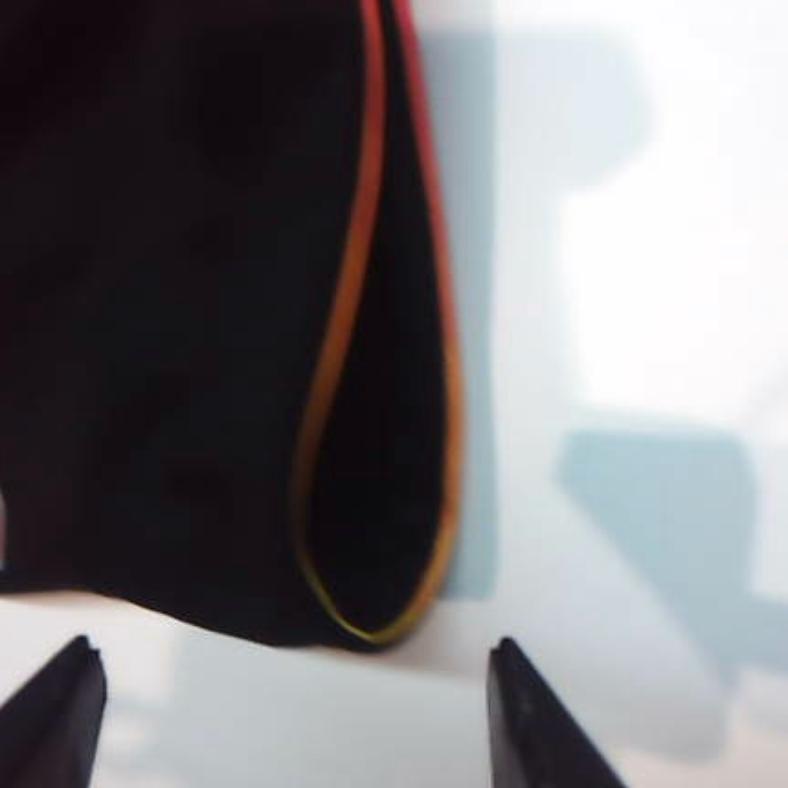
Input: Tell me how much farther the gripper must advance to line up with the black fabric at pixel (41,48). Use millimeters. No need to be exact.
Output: 141
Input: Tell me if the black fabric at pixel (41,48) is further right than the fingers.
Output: no
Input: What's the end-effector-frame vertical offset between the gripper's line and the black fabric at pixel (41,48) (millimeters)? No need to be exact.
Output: up by 38
